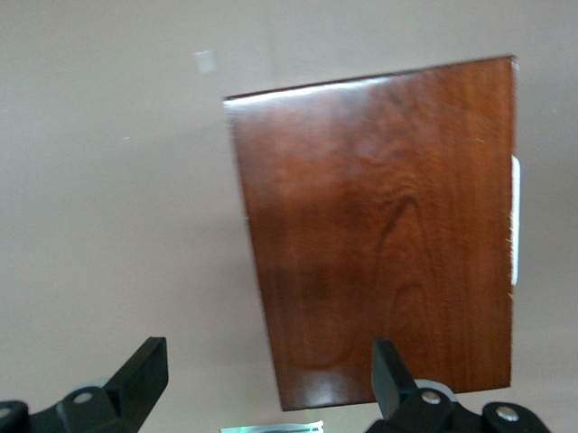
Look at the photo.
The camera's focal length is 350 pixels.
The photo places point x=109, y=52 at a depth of 50.3 cm.
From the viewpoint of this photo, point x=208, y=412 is 65.0 cm away.
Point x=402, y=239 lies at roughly 34.2 cm from the camera.
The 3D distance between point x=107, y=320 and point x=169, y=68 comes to 43.6 cm.
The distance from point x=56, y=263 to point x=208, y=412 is 38.0 cm.
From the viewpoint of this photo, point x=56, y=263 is 58.6 cm away.
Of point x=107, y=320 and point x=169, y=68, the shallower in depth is point x=169, y=68.
